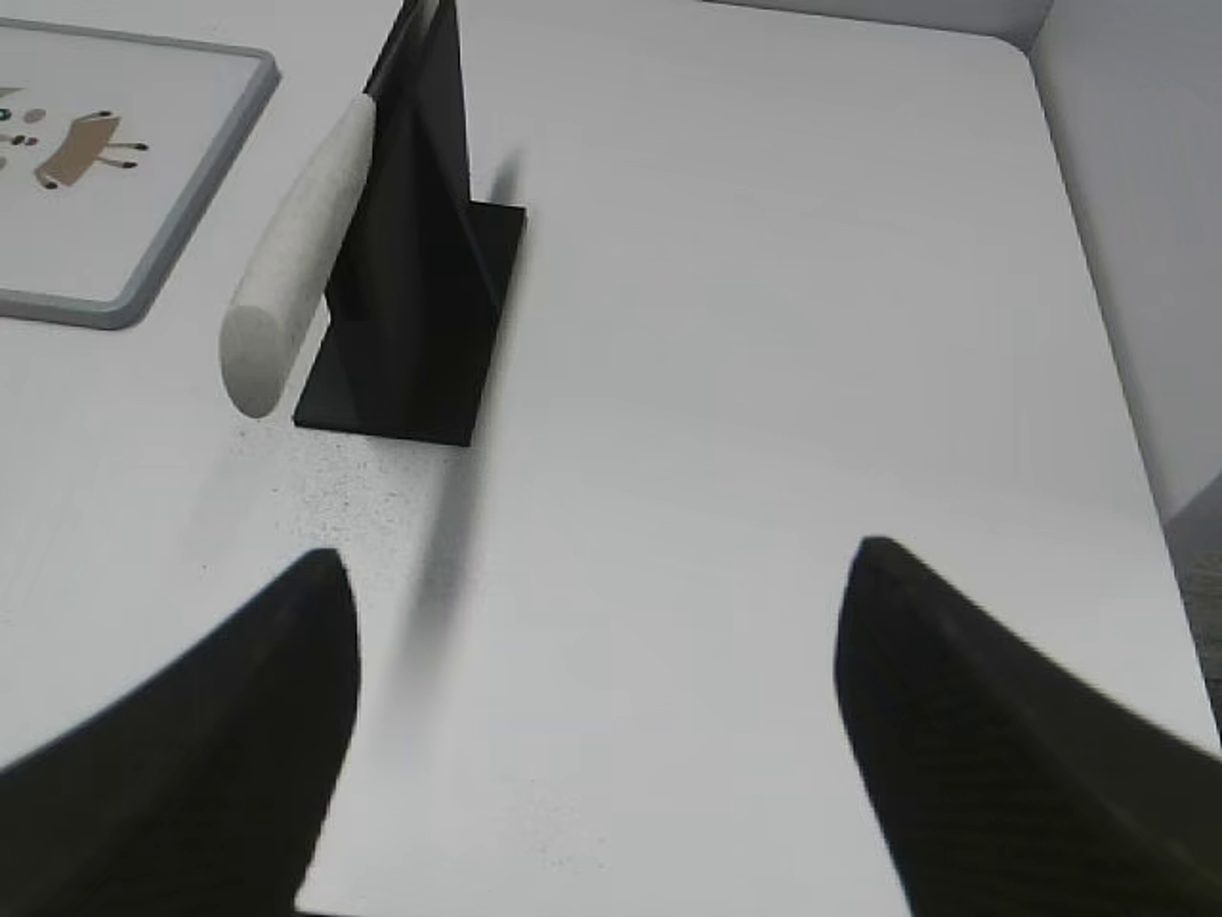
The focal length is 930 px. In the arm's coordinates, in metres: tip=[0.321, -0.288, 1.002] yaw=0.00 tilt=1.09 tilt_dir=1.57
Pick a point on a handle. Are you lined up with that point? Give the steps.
Handle: pixel (294, 249)
Spot straight below the gripper: below the image
Gap right in the image ≈ -0.087 m
Gap up in the image ≈ 0.156 m
Image right, in the arm's axes = (cos(yaw), sin(yaw)) = (cos(0.00), sin(0.00)) = (1.000, 0.000)
Image up, in the arm's axes = (-sin(yaw), cos(yaw)) = (0.000, 1.000)
Move = gap right · image right + gap up · image up = -0.087 · (1.000, 0.000) + 0.156 · (0.000, 1.000) = (-0.087, 0.156) m
New position = tip + move = (0.321, -0.288) + (-0.087, 0.156) = (0.234, -0.132) m
Distance to move = √((-0.087)² + 0.156²) = 0.179 m
Lined up (within 0.02 m)? 0.179 ≥ 0.02, so no
